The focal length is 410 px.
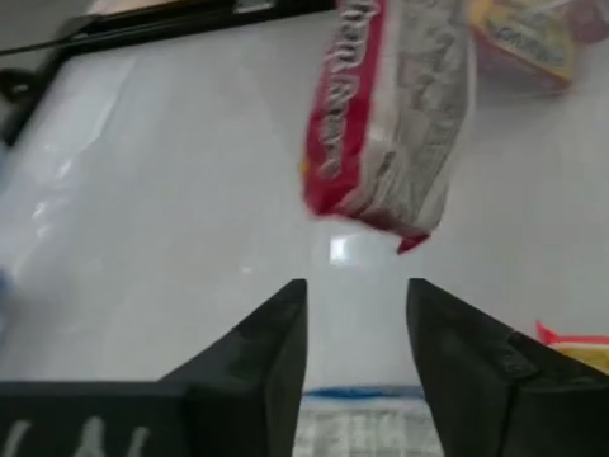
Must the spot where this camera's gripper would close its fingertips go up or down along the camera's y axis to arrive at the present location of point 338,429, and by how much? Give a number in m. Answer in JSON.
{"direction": "down", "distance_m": 0.097}

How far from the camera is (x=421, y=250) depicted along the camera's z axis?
12.82 inches

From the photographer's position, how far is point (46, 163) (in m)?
0.51

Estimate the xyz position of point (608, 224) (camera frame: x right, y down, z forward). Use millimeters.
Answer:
(231, -3, 299)

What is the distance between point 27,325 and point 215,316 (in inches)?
7.13

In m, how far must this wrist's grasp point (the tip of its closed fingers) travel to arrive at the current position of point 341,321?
0.21

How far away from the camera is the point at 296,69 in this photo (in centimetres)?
50.3

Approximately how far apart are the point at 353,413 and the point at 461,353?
0.19 m

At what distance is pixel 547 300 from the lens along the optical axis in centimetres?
28.0

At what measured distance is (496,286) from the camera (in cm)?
29.4

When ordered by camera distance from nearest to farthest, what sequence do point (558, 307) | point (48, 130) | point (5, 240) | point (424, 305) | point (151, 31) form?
point (424, 305), point (558, 307), point (5, 240), point (48, 130), point (151, 31)

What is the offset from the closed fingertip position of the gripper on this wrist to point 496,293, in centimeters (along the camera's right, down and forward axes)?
(12.4, 2.7, 18.2)

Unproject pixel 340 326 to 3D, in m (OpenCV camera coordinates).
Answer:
(0.027, 0.074, 0.306)

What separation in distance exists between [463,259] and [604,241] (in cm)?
10.2

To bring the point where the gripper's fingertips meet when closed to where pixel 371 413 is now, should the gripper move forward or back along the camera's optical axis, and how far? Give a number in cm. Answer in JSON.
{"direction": "forward", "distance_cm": 13.0}

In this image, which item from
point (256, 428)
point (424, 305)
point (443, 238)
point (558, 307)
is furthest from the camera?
point (443, 238)

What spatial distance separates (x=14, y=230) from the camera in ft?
1.49

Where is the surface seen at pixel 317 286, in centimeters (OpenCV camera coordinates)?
(1.1, 4.6, 33.0)

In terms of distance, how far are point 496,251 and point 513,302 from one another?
0.140ft

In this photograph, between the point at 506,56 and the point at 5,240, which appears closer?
the point at 506,56

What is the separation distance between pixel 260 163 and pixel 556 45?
0.29 m

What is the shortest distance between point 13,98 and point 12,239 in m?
0.26

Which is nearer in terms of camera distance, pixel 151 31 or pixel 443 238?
pixel 443 238

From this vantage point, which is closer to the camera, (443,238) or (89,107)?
(443,238)

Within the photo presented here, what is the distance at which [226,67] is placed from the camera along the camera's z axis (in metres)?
0.54

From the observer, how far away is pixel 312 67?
19.56 inches

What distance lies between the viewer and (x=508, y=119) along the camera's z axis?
14.96 inches
